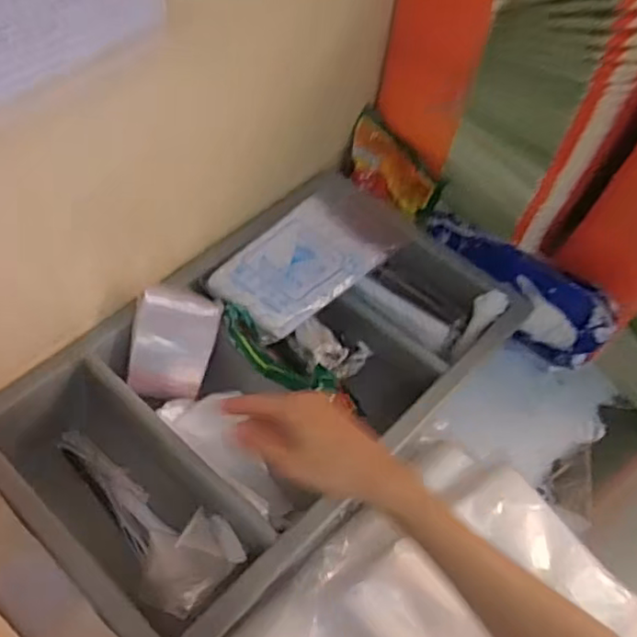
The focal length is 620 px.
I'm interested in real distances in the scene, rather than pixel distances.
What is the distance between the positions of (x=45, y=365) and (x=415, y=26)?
49.7 cm

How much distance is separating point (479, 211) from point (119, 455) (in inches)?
18.90

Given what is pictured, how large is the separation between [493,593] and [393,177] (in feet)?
1.631

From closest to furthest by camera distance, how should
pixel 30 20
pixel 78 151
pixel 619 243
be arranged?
pixel 30 20 → pixel 78 151 → pixel 619 243

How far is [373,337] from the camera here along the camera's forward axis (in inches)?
25.19

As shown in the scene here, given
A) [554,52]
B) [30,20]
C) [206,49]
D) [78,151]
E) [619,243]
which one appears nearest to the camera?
[30,20]

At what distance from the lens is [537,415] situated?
0.692 m

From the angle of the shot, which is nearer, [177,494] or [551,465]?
[177,494]

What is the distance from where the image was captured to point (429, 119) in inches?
28.74

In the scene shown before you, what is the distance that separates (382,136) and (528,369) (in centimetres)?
31.4

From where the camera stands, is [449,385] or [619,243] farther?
[619,243]

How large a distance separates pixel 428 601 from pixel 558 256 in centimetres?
41.4

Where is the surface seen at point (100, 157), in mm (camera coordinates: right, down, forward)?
(-173, -126, 492)

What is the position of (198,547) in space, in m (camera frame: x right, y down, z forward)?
(-0.099, 0.188, 0.489)

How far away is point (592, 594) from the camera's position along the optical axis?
0.521m

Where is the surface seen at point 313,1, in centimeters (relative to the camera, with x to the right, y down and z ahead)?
(-0.7, -27.9, 58.1)

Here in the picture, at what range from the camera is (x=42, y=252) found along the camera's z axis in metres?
0.487

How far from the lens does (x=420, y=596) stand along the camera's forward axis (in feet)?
1.652

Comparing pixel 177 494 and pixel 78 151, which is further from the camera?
pixel 177 494

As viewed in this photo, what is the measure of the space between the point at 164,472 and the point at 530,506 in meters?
0.327

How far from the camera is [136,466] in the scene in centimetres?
56.4

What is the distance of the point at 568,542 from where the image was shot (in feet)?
1.743

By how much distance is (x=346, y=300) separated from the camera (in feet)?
2.125
